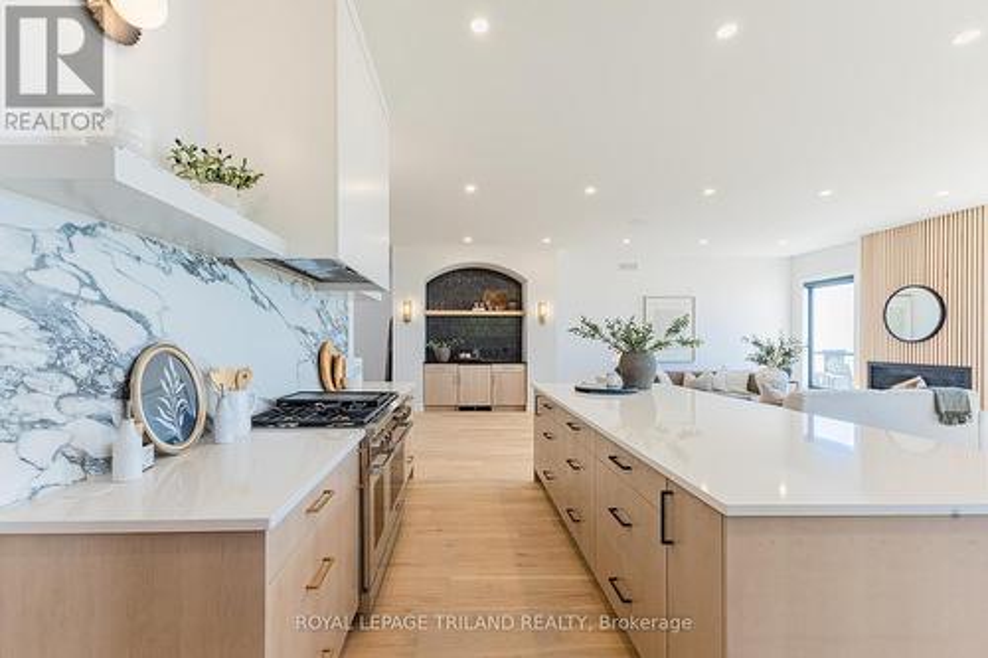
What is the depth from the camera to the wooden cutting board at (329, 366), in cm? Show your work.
Edges: (328, 340), (328, 391)
Actual span parallel to the image plane ~ 32.8 cm
Span in the image = 391 - 340 = 51 px
Focal length ~ 510 px
Depth = focal length * actual span / span in the image = 510 * 32.8 / 51 = 328.0 cm
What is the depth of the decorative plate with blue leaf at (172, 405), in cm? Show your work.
Edges: (167, 343), (167, 454)
Actual span parallel to the image plane ~ 36.3 cm
Span in the image = 454 - 343 = 111 px
Depth = focal length * actual span / span in the image = 510 * 36.3 / 111 = 166.8 cm
